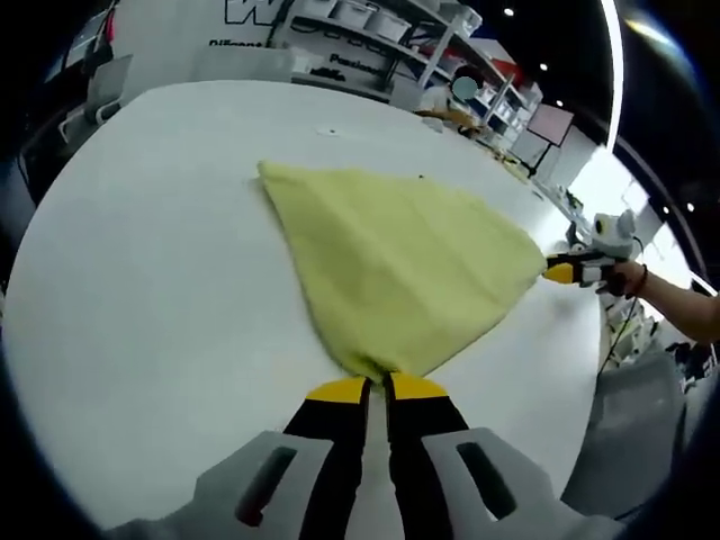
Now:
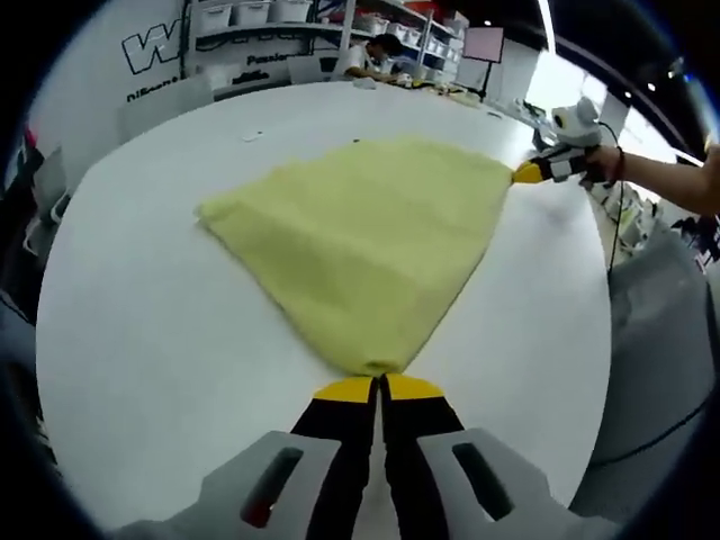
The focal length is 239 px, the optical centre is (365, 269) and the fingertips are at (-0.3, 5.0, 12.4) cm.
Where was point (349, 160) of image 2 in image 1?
[411, 191]
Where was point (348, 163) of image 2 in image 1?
[409, 193]
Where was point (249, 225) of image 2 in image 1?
[306, 205]
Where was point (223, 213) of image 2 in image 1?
[284, 180]
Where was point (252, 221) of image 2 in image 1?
[310, 202]
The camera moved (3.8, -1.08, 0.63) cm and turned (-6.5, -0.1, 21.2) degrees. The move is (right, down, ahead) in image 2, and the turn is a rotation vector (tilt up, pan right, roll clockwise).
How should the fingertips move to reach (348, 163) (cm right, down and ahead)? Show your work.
Same point in image 1: (409, 193)
Lens distortion: too large to triangulate
Estimated depth ≈ 26.6 cm
Right of the camera ≈ -2.1 cm
Down from the camera ≈ -12.6 cm
From the fingertips = (right, down, depth) - fingertips = (-2.1, -12.6, 26.6) - (-0.3, 5.0, 12.4) = (-1.8, -17.6, 14.2) cm
Between the fingers? no
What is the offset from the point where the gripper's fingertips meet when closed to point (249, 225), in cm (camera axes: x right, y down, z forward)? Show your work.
Same point in image 1: (306, 205)
Lens distortion: too large to triangulate
Estimated depth ≈ 17.7 cm
Right of the camera ≈ -9.5 cm
Down from the camera ≈ -3.6 cm
From the fingertips = (right, down, depth) - fingertips = (-9.5, -3.6, 17.7) - (-0.3, 5.0, 12.4) = (-9.2, -8.6, 5.3) cm
Between the fingers? no
